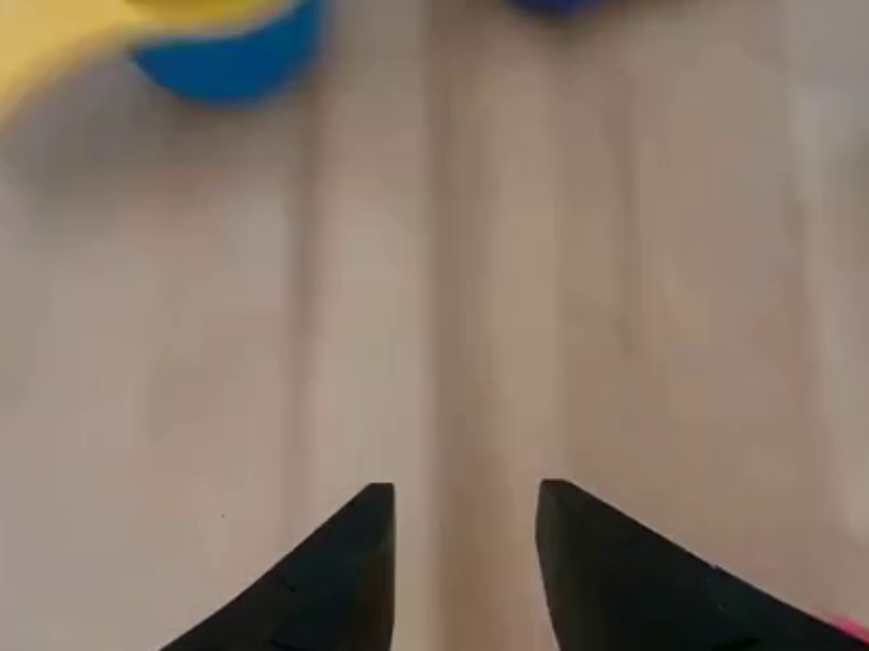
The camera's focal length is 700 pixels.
The along-axis distance from the fingertips to the yellow handle works out to 129 millimeters.
The yellow handle lies to the gripper's left.
The up/down offset of the yellow handle from the tool axis, in the tool frame, is 83 millimeters up.
